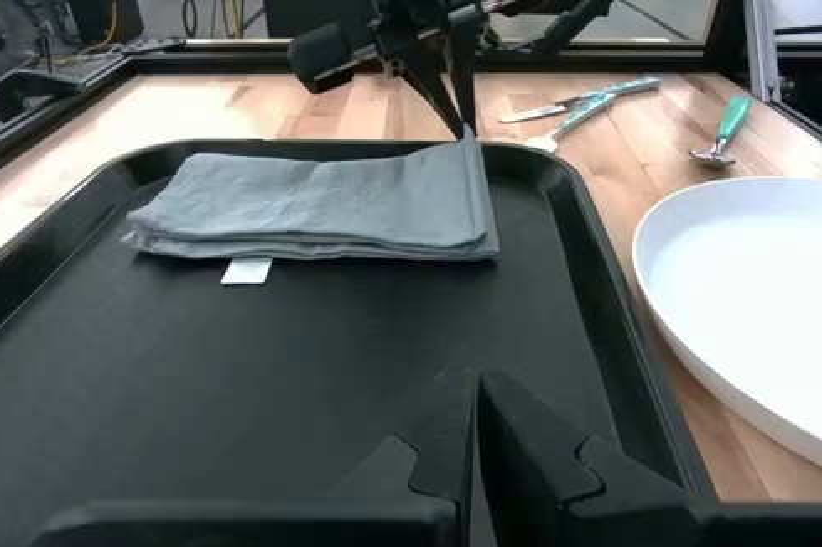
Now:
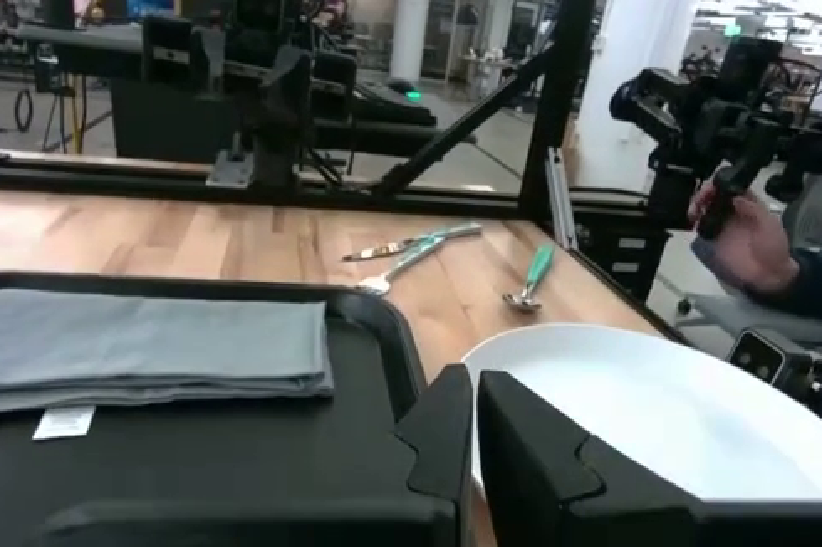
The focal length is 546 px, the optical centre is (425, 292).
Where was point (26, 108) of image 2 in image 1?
[191, 14]
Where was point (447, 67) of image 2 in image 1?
out of view
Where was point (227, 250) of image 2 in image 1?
[387, 116]
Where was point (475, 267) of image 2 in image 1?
[653, 124]
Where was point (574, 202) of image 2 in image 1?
[780, 46]
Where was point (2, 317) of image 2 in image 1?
[197, 177]
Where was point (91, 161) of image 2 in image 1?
[253, 41]
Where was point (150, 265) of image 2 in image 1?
[317, 131]
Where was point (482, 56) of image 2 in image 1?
out of view
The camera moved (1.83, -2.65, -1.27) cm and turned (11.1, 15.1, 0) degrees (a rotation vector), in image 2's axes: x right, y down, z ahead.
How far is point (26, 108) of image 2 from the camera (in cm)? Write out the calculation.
Same point in image 1: (191, 14)
Lens distortion: small
Corrected for the turn = (191, 14) rotated by (-11.1, -15.1, 0) degrees = (24, 105)
Disparity in y = 105 - 108 = -3 px, too small to triangulate
Estimated depth ≈ 316.4 cm
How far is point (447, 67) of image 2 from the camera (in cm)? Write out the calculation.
Same point in image 1: out of view, so can't triangulate
Estimated depth ≈ 434.6 cm
